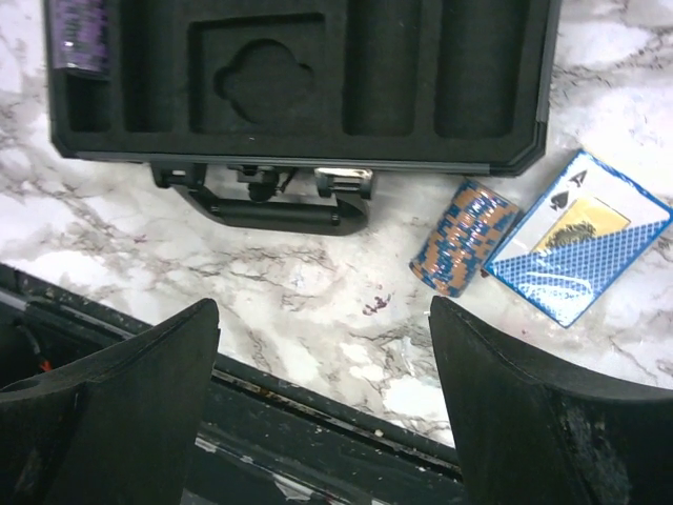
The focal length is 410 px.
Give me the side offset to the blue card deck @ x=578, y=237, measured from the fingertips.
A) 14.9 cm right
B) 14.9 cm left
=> A
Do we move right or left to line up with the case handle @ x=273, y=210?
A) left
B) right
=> A
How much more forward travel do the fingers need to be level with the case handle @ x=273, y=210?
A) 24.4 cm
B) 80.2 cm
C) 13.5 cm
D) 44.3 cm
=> C
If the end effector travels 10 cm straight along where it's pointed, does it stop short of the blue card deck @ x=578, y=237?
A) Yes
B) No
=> B
